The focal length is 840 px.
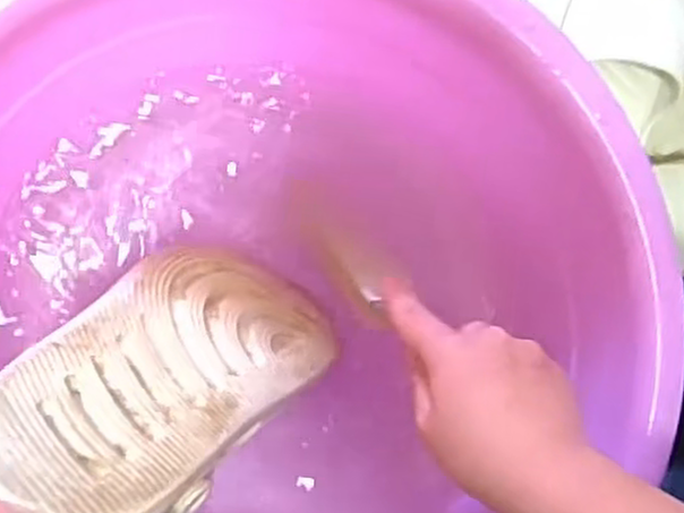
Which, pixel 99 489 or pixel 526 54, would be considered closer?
pixel 99 489

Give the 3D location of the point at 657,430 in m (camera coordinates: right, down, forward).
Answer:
(0.162, 0.090, 0.420)

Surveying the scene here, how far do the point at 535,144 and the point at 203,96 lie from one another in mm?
198

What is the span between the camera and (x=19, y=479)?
0.317 meters

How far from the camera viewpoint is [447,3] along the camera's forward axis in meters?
0.411

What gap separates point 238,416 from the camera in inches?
15.99

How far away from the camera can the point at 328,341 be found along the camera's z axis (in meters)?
0.488

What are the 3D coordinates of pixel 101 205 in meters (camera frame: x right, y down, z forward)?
(-0.146, -0.029, 0.521)

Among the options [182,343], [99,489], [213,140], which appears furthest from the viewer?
[213,140]

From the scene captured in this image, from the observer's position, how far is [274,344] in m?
0.459

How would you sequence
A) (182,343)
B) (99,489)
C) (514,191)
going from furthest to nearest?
1. (514,191)
2. (182,343)
3. (99,489)

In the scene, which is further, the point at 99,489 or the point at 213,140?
the point at 213,140

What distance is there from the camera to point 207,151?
1.741 ft

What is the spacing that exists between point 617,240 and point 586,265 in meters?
0.037

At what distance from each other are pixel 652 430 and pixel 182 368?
24.0cm

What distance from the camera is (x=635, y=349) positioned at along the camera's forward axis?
1.381 ft

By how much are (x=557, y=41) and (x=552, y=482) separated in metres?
0.204

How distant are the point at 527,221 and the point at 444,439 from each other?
0.157 m

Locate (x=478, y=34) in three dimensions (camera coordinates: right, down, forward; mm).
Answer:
(66, -105, 420)

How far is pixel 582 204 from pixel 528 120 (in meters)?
0.052

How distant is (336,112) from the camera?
52.2 cm

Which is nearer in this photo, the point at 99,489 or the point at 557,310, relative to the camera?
the point at 99,489

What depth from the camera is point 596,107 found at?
0.413m
